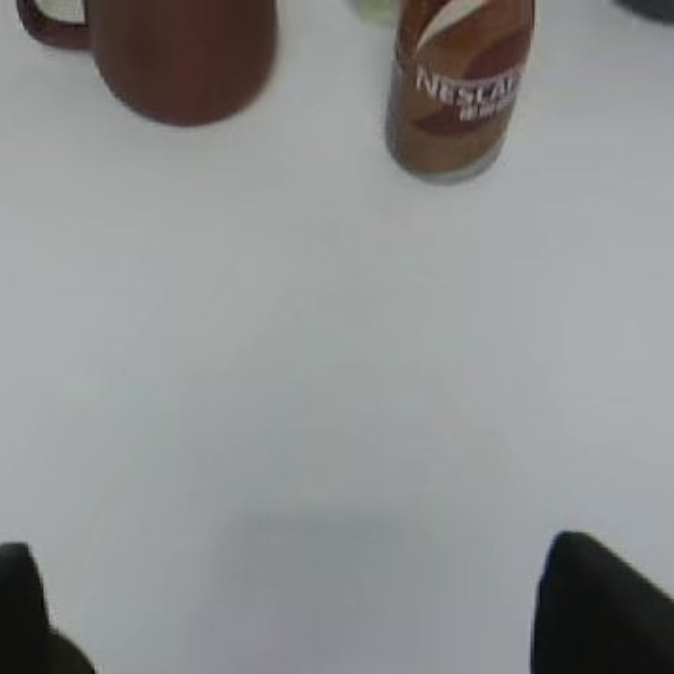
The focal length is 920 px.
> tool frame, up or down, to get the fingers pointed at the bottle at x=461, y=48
Up
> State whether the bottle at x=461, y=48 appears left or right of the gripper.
Right
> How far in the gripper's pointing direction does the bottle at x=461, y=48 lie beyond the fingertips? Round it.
29 cm
